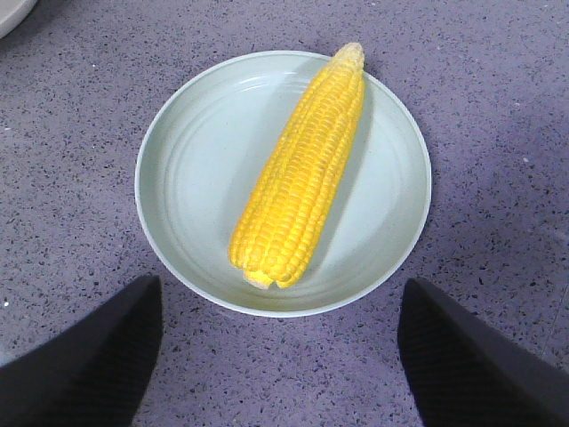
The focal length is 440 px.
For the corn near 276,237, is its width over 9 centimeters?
No.
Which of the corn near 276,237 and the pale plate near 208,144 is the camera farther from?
The pale plate.
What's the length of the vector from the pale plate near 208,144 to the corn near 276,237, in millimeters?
Roughly 107 millimeters.
